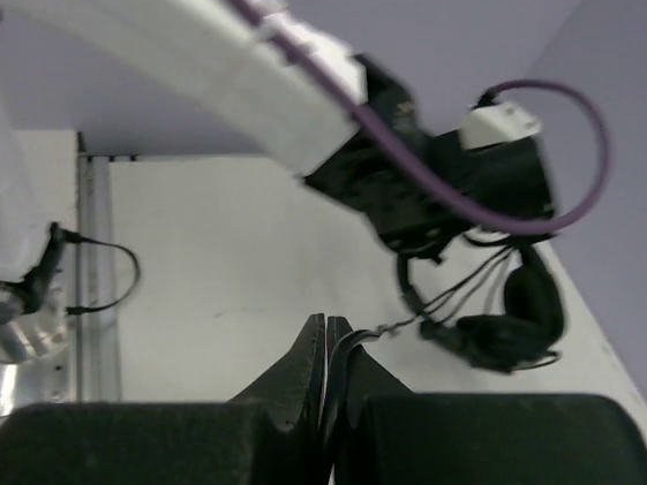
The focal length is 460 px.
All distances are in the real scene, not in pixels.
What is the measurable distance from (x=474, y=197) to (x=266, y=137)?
0.137m

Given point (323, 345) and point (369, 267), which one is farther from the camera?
point (369, 267)

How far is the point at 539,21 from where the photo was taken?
72.3 centimetres

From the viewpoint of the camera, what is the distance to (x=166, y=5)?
7.55 inches

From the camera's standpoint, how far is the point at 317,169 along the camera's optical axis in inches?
10.25

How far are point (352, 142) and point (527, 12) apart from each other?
62.7 centimetres

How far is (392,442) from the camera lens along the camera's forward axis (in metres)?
0.032

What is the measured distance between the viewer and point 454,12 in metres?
0.667

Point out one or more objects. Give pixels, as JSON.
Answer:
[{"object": "cable", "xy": [378, 331]}]

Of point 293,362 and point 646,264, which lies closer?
point 293,362

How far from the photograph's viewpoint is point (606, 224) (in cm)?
69.5

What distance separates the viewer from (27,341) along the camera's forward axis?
17.92 inches

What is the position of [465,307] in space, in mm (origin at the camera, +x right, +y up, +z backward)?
(208, -95, -661)

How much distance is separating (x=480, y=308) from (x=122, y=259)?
1.636 feet

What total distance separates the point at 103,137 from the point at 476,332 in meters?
0.575

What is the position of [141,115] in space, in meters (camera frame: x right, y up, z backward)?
(-0.259, 0.180, -0.646)

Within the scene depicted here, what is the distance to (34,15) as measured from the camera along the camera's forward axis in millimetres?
195

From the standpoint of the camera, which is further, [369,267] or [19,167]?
[369,267]
